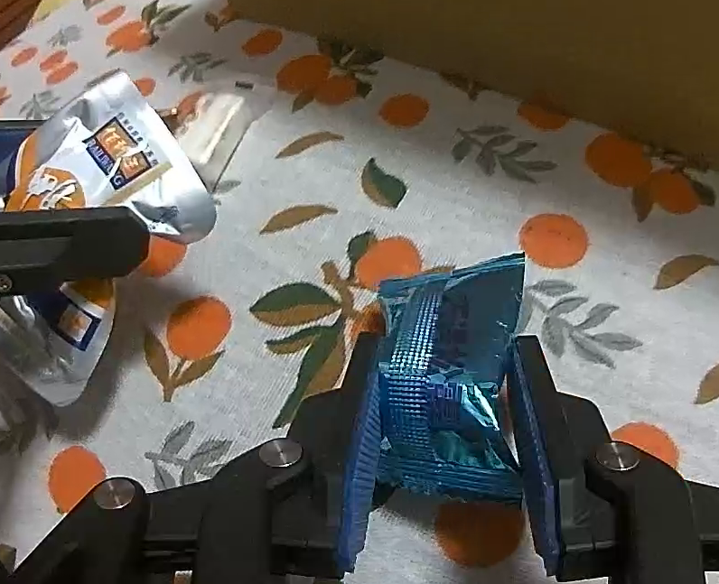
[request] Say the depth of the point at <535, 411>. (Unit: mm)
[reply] 92 mm.
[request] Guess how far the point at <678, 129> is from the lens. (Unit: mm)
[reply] 161 mm.
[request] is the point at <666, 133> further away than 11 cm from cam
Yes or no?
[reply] Yes.
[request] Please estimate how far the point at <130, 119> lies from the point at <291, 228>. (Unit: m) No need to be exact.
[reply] 0.06 m.
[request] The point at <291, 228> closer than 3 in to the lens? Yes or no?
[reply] No.
